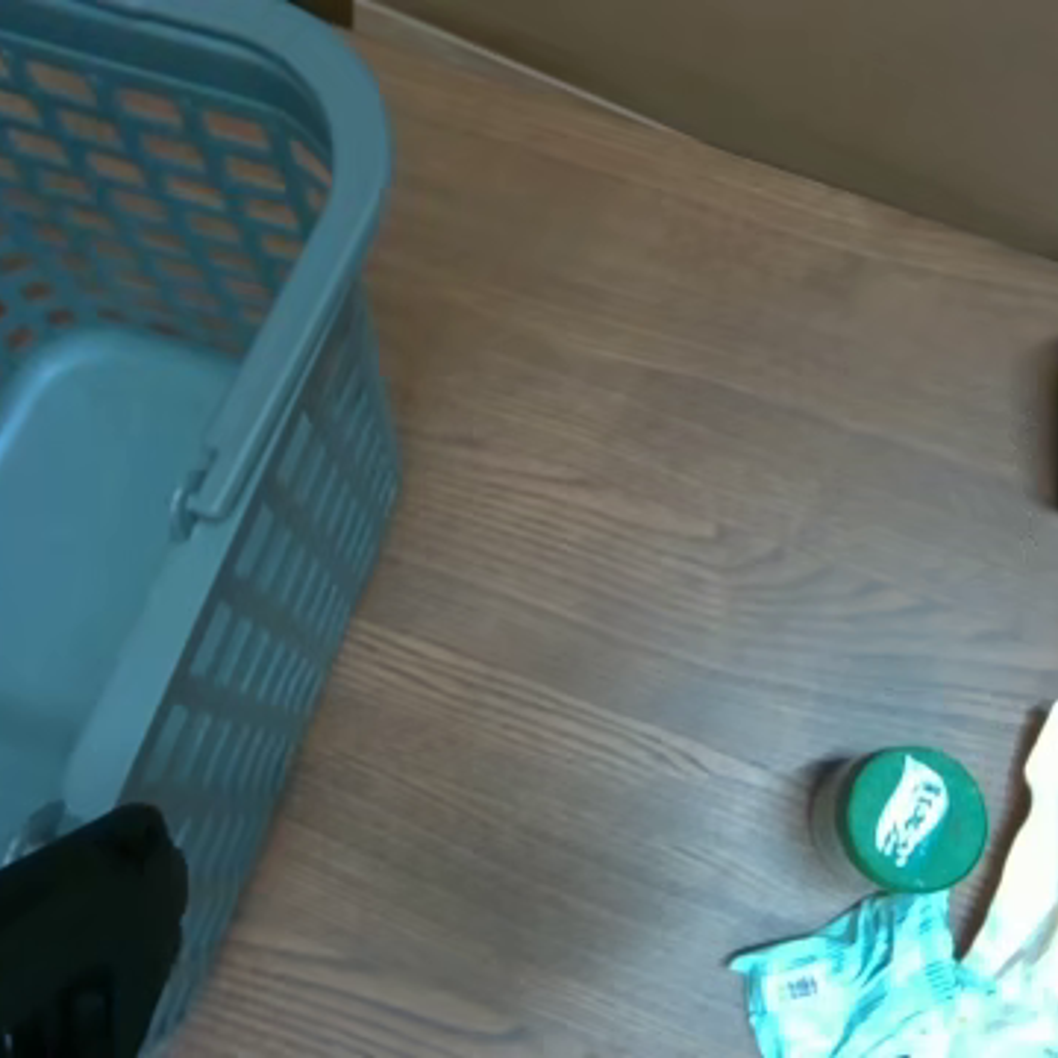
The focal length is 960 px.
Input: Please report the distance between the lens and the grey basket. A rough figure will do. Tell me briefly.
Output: The range from the camera to the grey basket is 21 in.
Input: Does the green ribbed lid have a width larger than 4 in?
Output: no
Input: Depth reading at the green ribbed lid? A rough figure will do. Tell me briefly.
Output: The green ribbed lid sits 17 in from the camera.
